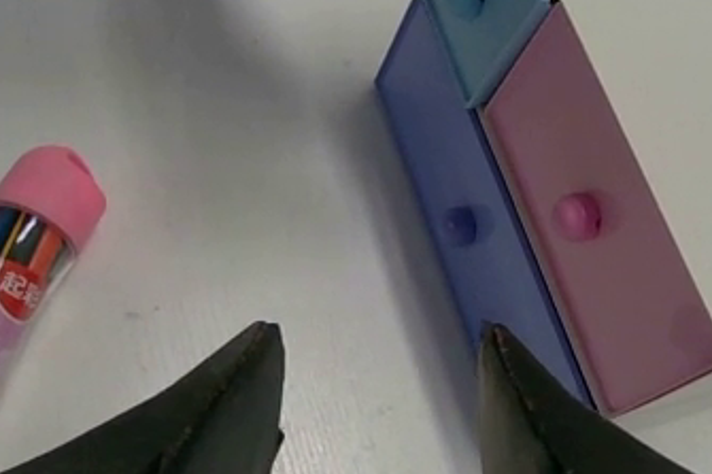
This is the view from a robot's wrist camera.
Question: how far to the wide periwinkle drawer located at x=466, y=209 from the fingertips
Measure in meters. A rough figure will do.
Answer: roughly 0.26m

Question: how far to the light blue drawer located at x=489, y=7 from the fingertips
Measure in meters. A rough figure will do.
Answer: roughly 0.24m

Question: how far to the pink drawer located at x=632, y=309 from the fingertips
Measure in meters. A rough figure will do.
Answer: roughly 0.19m

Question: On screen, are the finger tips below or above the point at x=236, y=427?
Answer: above

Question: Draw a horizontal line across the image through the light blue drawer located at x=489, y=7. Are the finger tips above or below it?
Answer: below

